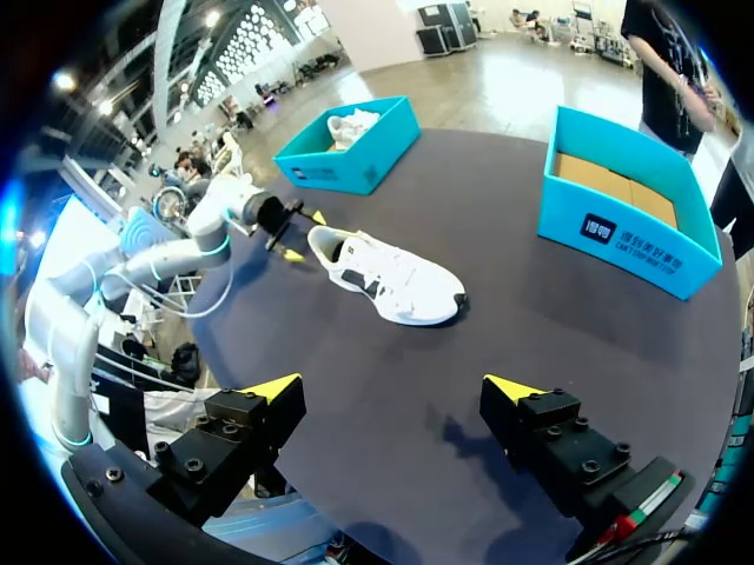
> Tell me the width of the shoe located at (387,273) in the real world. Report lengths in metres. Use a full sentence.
To fit around the shoe located at (387,273), the fingers should spread 0.102 metres.
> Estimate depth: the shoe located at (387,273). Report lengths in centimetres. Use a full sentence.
The shoe located at (387,273) sits 37.7 centimetres from the camera.
